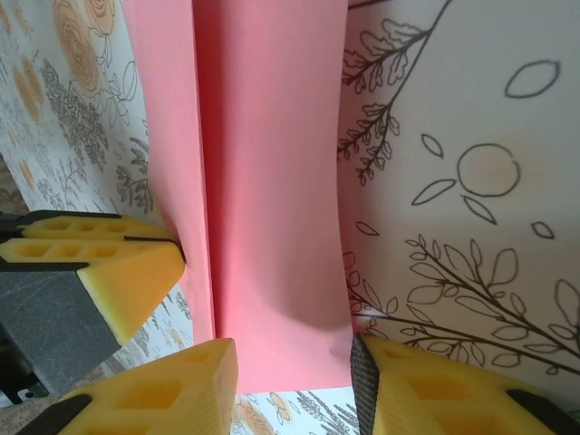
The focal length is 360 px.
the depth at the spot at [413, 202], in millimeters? Around 66 mm.
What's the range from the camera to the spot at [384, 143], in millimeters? About 66 mm from the camera.
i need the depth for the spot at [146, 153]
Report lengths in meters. Around 0.144 m.
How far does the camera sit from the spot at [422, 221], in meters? 0.066 m, roughly.
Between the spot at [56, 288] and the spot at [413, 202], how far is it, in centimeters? 12.0 cm
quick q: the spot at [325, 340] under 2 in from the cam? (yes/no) no
